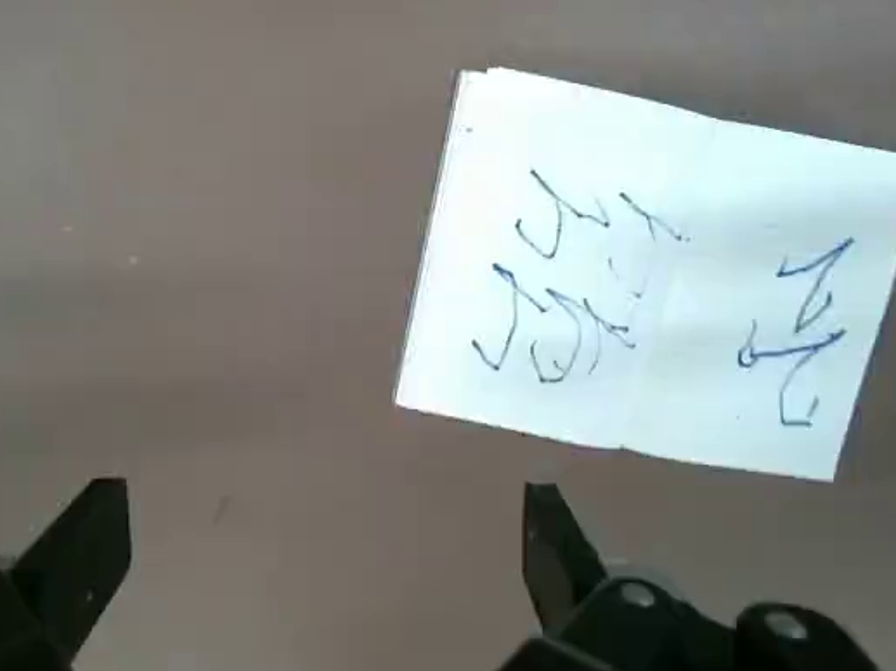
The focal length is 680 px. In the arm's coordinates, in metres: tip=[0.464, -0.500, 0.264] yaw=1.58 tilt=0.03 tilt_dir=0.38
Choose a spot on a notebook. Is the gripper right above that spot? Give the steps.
Notebook: pixel (652, 276)
Spot straight below the gripper: (355, 289)
Error right in the picture ≈ 0.180 m
Error up in the picture ≈ 0.008 m
Picture right, in the arm's axes = (cos(yaw), sin(yaw)) = (cos(1.58), sin(1.58)) = (-0.009, 1.000)
Picture up, in the arm's axes = (-sin(yaw), cos(yaw)) = (-1.000, -0.009)
Move = error right × picture right + error up × picture up = 0.180 × (-0.009, 1.000) + 0.008 × (-1.000, -0.009) = (-0.010, 0.180) m
New position = tip + move = (0.464, -0.500) + (-0.010, 0.180) = (0.454, -0.320) m
Distance to move = √((-0.010)² + 0.180²) = 0.180 m
Lined up (within 0.02 m)? 0.180 ≥ 0.02, so no
